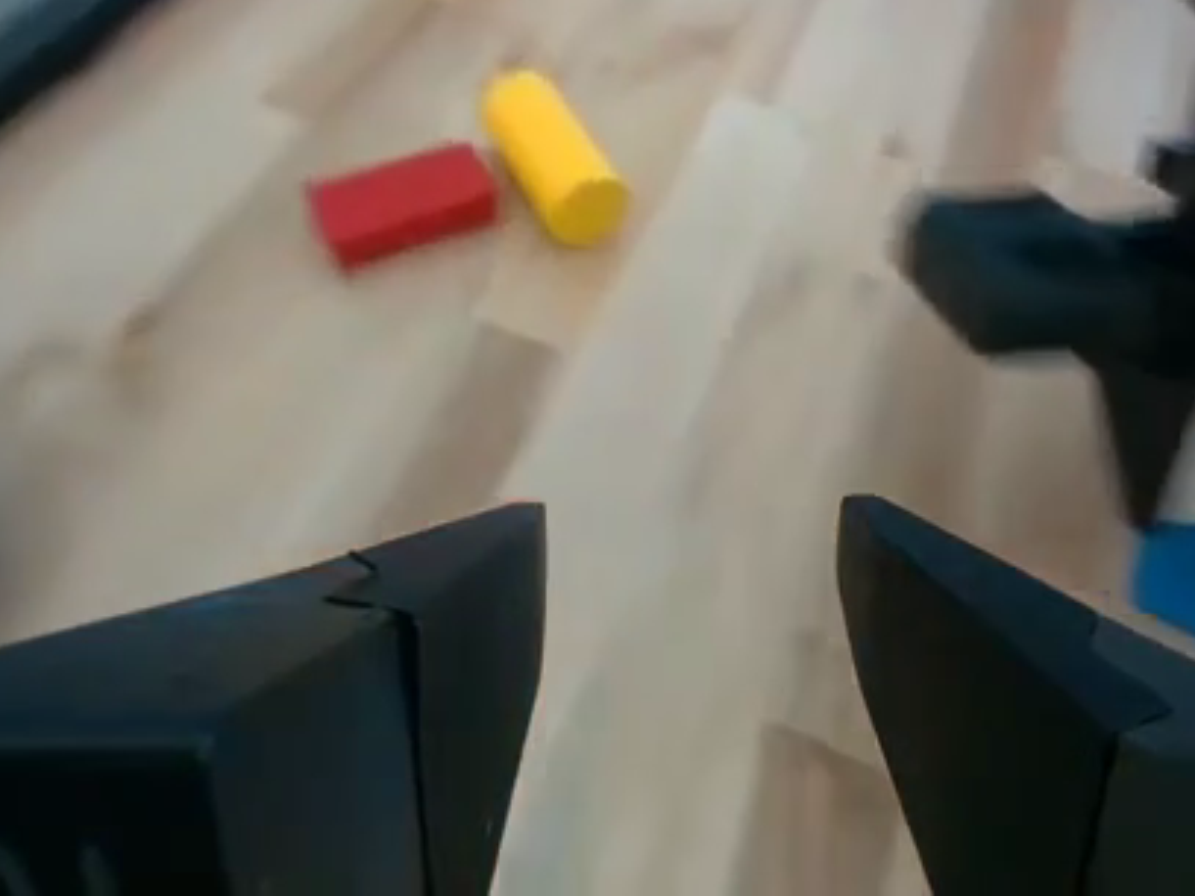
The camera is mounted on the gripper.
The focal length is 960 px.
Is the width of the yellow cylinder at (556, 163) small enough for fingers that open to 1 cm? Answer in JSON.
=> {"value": false}
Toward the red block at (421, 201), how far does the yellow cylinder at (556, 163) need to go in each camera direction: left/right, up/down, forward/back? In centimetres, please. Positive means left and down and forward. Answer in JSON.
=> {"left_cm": 4.5, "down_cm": 1.2, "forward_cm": 0.1}
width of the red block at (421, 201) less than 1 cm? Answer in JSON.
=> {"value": false}
